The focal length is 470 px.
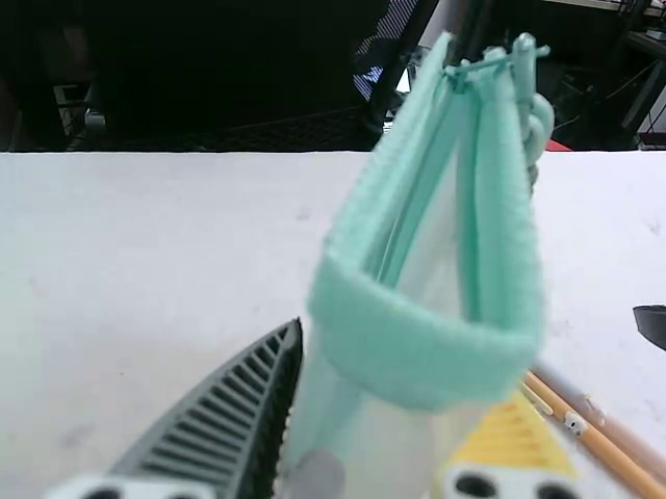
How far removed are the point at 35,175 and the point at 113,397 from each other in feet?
0.682

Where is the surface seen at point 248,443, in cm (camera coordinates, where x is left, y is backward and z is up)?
(1.6, -10.2, -4.3)

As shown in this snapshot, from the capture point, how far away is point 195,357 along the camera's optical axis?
0.271m

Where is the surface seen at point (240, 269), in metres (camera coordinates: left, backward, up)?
(0.056, -0.324, -0.018)

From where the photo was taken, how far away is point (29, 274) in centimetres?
29.0

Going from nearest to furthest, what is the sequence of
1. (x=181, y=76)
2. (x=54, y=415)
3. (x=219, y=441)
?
1. (x=219, y=441)
2. (x=54, y=415)
3. (x=181, y=76)

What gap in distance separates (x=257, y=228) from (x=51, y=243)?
136mm

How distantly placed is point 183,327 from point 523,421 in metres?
0.217

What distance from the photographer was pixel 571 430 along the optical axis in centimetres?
27.6

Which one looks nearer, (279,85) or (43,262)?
(43,262)

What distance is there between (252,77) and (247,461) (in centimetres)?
63.3

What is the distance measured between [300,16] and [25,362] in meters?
0.533

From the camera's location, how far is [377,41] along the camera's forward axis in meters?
0.681

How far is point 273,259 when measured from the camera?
1.103 ft

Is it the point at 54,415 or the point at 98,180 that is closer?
the point at 54,415

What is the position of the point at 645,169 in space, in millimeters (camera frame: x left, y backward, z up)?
(-364, -536, 83)

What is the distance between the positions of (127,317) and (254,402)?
0.193m

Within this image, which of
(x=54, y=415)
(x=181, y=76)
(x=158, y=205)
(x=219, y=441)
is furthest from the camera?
(x=181, y=76)

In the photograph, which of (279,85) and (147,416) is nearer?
(147,416)

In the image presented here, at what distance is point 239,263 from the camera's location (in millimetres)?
327

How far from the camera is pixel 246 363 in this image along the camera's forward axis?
0.423 ft

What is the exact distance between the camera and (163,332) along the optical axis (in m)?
0.279

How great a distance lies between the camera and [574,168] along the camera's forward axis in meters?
0.503
